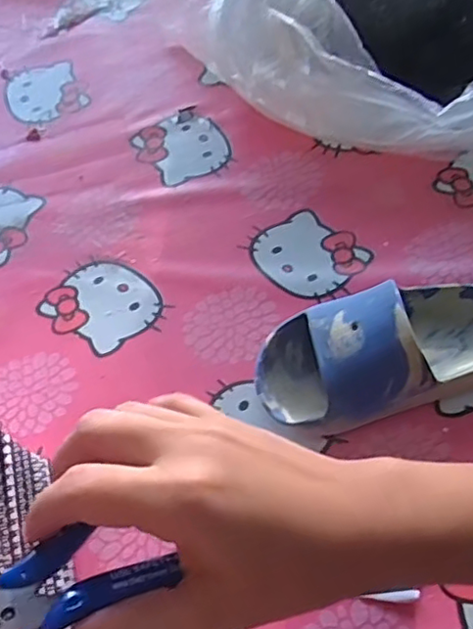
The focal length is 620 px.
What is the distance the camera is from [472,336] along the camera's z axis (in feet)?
1.31

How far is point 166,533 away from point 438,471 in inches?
4.40

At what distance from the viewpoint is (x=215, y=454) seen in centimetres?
20.8

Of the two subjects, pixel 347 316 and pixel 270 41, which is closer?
pixel 347 316

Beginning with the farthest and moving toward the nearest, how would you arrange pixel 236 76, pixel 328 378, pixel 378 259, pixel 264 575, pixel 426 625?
pixel 236 76, pixel 378 259, pixel 328 378, pixel 426 625, pixel 264 575

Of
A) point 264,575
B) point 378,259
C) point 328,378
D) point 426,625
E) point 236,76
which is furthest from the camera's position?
point 236,76

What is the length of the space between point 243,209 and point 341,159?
95mm

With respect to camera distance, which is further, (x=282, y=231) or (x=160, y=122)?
(x=160, y=122)

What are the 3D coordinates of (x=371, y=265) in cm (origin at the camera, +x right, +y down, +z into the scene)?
(10.2, -3.4, 45.9)

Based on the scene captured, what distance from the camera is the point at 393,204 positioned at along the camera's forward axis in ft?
1.61

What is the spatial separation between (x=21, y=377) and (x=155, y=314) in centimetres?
10.3

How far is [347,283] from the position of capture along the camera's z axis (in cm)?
45.2

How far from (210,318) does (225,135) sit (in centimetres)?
18.9

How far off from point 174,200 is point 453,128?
0.746 feet

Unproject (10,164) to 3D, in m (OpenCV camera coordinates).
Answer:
(-0.193, -0.125, 0.565)

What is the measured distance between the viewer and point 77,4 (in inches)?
26.96

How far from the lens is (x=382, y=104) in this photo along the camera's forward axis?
49.6cm

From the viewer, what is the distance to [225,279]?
46.7 cm

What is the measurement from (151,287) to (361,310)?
0.17 m

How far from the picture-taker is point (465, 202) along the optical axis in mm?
487

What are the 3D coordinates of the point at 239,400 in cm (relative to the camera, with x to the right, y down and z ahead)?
(0.3, 5.9, 40.8)

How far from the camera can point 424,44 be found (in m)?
0.58

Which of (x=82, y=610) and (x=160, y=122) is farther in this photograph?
(x=160, y=122)
